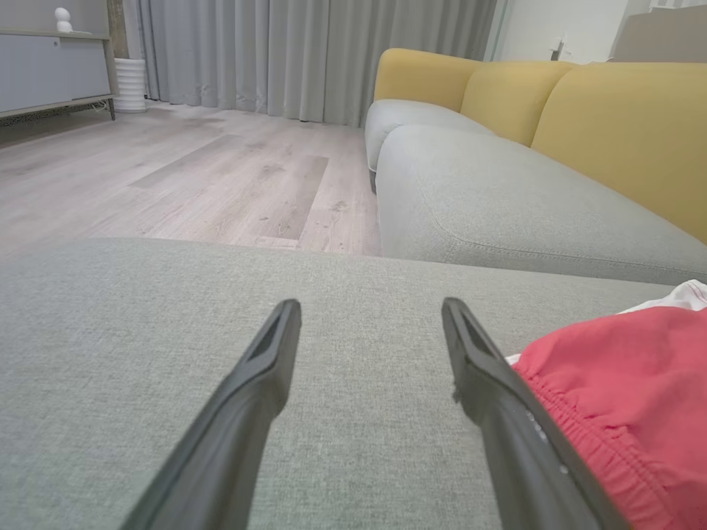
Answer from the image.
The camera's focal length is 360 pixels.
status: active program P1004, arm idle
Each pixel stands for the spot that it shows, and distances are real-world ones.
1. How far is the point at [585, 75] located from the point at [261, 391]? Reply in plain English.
From the point at [585, 75] to the point at [261, 391] it is 153.9 centimetres.
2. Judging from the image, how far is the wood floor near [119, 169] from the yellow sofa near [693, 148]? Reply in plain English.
The 3D distance between the wood floor near [119, 169] and the yellow sofa near [693, 148] comes to 198.3 centimetres.
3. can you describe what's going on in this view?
it looks like a living room seen from just above a grey cushioned surface, with two dark gripper fingers reaching in and some red and white fabric on the right. behind that there's a sofa with grey seats and a yellow back, a light wood floor, long grey curtains and a low cabinet on the left.
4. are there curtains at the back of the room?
yes, long grey ones
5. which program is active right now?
the active program is P1004.
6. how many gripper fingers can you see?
there are two gripper fingers in view.
